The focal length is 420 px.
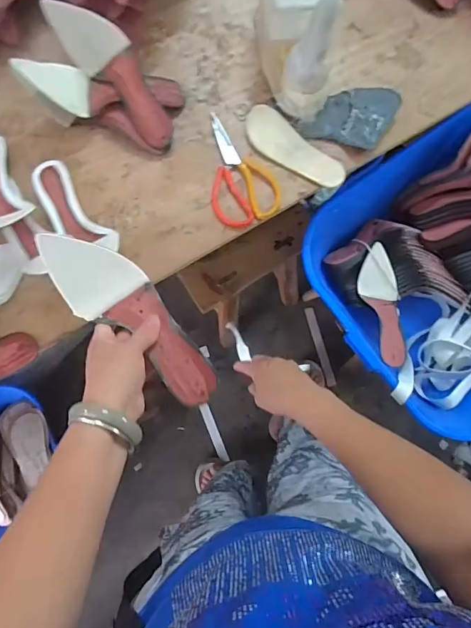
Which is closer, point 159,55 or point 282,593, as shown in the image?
point 282,593

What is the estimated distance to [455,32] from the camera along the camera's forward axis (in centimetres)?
75.3

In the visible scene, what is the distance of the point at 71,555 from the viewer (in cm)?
32.7

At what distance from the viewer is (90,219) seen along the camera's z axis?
670 millimetres

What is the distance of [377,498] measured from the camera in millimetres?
396

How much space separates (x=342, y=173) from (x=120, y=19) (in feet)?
1.435

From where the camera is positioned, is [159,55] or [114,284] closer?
[114,284]

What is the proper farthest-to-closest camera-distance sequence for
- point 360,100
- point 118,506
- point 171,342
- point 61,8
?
point 118,506 → point 360,100 → point 61,8 → point 171,342

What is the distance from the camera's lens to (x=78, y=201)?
26.52 inches

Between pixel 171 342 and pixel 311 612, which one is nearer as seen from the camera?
pixel 311 612

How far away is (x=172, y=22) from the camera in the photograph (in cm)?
75.2

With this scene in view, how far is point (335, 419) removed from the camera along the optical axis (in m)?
0.459

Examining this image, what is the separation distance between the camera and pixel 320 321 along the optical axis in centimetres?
136.7

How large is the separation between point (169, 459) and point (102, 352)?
3.306ft

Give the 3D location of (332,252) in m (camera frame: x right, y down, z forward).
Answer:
(0.200, -0.126, 0.869)

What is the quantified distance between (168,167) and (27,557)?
1.888ft

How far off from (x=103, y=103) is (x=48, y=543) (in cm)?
63.5

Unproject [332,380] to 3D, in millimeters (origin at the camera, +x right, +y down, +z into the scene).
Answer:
(320, 219, 1361)

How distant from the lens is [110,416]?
0.382 m

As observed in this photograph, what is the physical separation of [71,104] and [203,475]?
102.3 centimetres

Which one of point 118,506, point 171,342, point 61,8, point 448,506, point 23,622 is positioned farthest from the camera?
point 118,506

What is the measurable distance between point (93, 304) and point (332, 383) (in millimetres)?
1040

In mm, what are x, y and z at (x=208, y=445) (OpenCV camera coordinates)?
(-86, 423, 1327)
